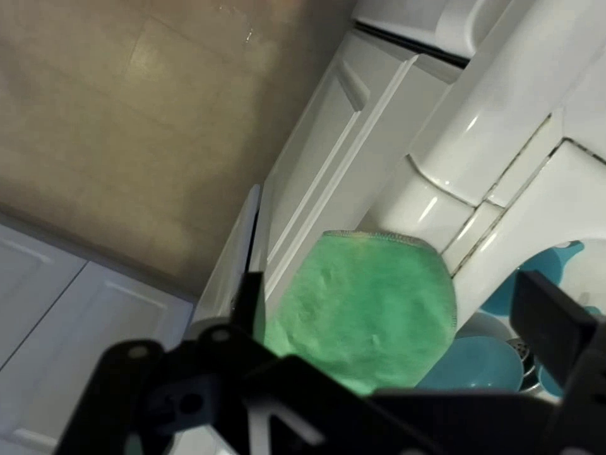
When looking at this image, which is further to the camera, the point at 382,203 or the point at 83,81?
the point at 83,81

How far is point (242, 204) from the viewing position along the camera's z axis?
1.30 meters

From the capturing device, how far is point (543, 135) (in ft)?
0.88

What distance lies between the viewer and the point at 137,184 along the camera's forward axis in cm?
128.2

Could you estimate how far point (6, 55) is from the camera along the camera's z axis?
1.14 metres

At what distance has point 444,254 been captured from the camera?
0.982 feet

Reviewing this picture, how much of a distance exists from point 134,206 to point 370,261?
3.726 ft

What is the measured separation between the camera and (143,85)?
116.8cm

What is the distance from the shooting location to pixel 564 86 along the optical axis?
10.10 inches

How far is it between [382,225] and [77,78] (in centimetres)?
111.9

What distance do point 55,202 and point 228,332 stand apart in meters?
1.37

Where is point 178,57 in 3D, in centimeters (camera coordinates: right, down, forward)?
(-30.4, -41.7, 113.8)

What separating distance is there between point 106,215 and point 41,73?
396 mm

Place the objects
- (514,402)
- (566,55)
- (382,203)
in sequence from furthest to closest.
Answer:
(382,203)
(566,55)
(514,402)

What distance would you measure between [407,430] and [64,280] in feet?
4.05

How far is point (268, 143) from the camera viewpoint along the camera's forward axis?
4.031 ft

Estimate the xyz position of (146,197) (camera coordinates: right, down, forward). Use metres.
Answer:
(-0.437, -0.084, 1.298)

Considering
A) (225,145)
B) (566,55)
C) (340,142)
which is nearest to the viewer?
(566,55)

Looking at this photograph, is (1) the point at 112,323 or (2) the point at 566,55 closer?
(2) the point at 566,55

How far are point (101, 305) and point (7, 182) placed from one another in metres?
0.47

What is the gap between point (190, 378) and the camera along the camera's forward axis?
0.11 metres

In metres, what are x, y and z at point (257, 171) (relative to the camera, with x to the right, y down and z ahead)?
(-0.123, -0.152, 1.262)

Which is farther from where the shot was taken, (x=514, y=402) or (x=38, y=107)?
(x=38, y=107)
